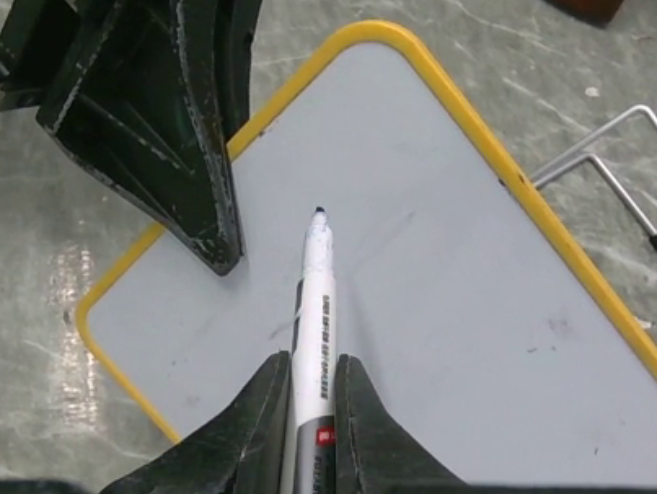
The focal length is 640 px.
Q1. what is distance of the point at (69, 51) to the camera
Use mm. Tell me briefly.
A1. The depth of the point at (69, 51) is 216 millimeters.

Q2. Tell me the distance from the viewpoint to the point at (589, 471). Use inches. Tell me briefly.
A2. The point at (589, 471) is at a depth of 8.6 inches.

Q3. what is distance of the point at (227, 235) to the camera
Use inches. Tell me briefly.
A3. The depth of the point at (227, 235) is 9.2 inches.

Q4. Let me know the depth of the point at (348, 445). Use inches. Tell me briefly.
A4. The point at (348, 445) has a depth from the camera of 3.7 inches.

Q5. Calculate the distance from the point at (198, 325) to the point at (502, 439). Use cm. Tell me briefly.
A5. The point at (198, 325) and the point at (502, 439) sit about 12.8 centimeters from each other.

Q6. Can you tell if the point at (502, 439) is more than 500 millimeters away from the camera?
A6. No.

